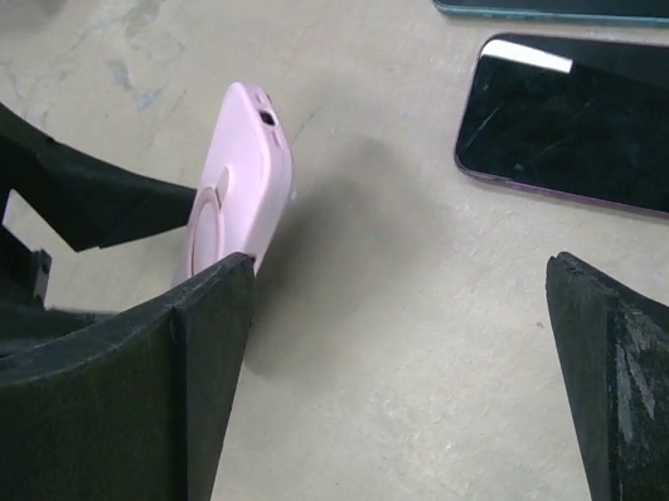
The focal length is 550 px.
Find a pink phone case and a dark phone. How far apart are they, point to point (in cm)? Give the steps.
Pink phone case: pixel (245, 183), depth ≈ 21.9 cm
Dark phone: pixel (605, 126), depth ≈ 23.3 cm
Gap across the image ≈ 15.2 cm
Depth gap = 23.3 − 21.9 = 1.4 cm
Total distance = √(gap across the image² + depth gap²) = √(15.2² + 1.4²) = 15.3 cm
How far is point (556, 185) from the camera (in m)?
0.237
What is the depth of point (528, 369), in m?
0.238
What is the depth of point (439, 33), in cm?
28.6
